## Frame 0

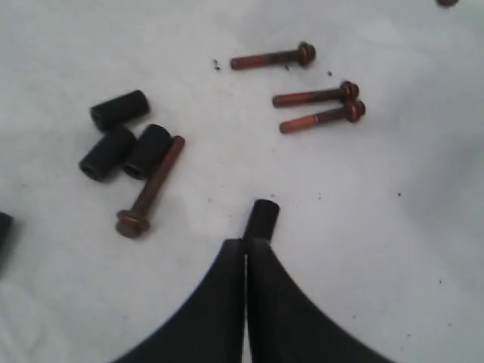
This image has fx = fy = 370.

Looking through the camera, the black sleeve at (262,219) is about 24.0 cm away.
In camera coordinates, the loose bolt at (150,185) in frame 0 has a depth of 23.2 cm.
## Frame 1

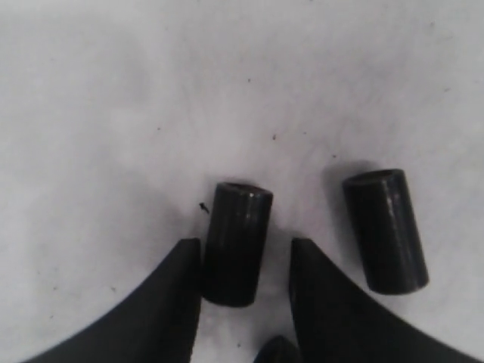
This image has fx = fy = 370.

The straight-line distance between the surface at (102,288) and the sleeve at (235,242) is 5.0 cm.
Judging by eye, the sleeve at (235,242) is 10.4 cm from the camera.
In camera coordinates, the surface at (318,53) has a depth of 11.7 cm.
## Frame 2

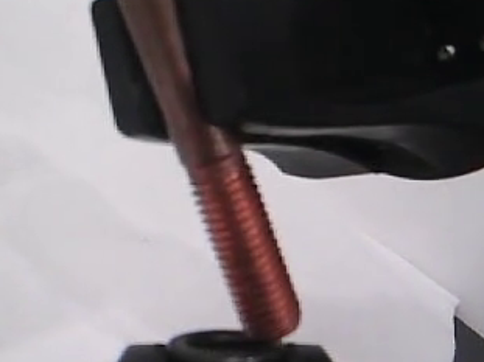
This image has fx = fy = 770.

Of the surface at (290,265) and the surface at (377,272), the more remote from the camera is the surface at (377,272).
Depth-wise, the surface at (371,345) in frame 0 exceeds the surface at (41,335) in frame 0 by 4.7 cm.
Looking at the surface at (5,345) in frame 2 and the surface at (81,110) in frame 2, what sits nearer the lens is the surface at (5,345) in frame 2.
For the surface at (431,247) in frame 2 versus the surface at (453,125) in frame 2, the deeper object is the surface at (431,247) in frame 2.
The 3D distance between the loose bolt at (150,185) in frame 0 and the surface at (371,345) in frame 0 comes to 17.2 cm.
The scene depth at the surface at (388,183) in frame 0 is 30.2 cm.
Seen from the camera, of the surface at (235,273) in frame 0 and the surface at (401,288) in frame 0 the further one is the surface at (401,288) in frame 0.
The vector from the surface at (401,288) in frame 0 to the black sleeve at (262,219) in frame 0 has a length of 11.2 cm.
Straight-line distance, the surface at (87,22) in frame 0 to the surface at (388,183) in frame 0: 26.6 cm.
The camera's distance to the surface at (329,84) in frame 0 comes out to 33.5 cm.
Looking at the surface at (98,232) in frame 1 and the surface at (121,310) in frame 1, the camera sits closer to the surface at (121,310) in frame 1.
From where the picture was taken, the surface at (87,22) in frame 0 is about 28.7 cm away.
